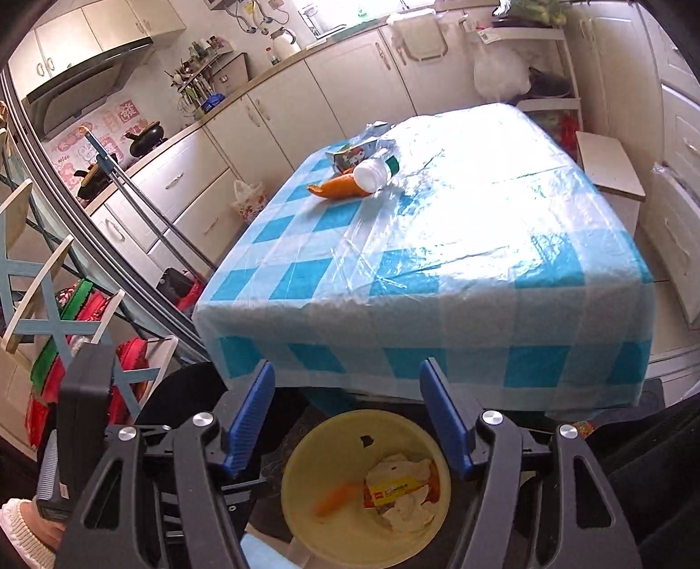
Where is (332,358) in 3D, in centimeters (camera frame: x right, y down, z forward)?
(-1.8, 7.8, 28.2)

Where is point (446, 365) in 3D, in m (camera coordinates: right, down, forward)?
(0.087, 0.072, 0.230)

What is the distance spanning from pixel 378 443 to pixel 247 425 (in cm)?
41.0

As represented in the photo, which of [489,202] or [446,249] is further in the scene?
[489,202]

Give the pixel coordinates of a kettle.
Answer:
[283, 41]

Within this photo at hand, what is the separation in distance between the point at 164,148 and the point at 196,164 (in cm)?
23.3

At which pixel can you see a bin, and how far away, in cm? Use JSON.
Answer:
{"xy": [366, 494], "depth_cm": 41.4}

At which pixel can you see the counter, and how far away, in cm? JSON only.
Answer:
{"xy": [258, 81], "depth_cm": 105.2}

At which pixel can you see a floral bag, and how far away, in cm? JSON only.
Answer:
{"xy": [249, 200], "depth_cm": 136.0}

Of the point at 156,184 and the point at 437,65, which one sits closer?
the point at 437,65

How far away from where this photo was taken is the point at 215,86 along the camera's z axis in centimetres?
140.6

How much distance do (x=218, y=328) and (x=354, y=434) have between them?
250 mm

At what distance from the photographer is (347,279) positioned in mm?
244

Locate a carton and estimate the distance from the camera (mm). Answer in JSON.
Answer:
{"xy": [350, 158], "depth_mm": 424}

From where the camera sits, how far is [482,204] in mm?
242

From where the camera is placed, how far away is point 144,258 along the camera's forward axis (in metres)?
1.01

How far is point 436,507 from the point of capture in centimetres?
35.3

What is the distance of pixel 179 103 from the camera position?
1.49 m

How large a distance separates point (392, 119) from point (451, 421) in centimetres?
132.2

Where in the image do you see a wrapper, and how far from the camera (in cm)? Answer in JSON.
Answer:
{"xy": [393, 489], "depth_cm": 40.3}

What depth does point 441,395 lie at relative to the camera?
0.291 ft

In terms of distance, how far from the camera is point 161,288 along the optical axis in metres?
0.82

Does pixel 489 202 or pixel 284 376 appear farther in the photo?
pixel 284 376
